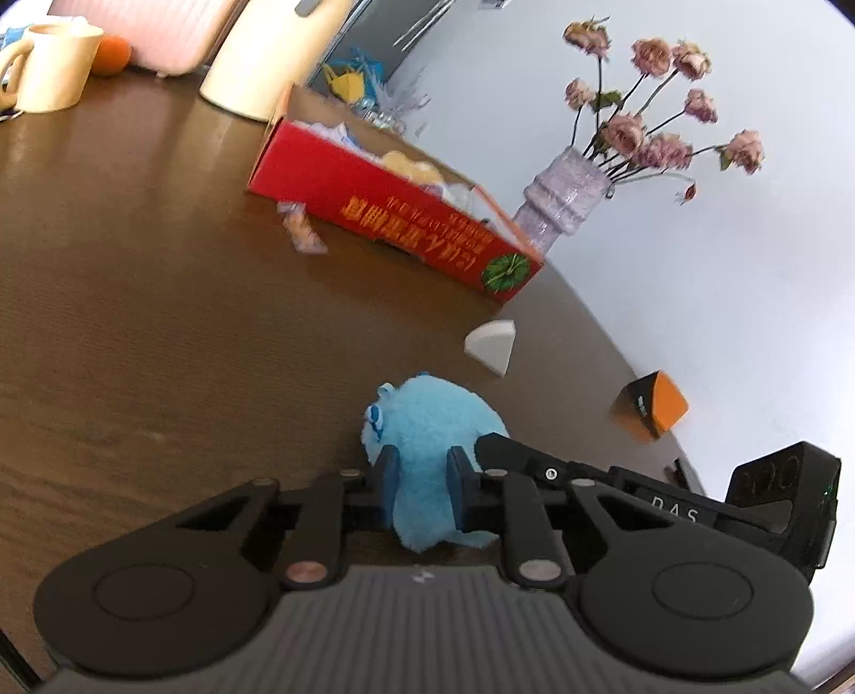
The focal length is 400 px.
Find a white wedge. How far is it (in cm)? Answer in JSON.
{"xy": [492, 345], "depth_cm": 32.3}
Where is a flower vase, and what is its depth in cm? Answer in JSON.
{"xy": [561, 206], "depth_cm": 68.9}
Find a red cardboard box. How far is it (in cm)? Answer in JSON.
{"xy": [406, 219], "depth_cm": 35.2}
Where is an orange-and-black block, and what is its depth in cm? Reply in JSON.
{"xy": [655, 409], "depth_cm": 58.3}
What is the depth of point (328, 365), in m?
0.216
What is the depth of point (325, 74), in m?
2.250
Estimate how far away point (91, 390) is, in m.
0.117
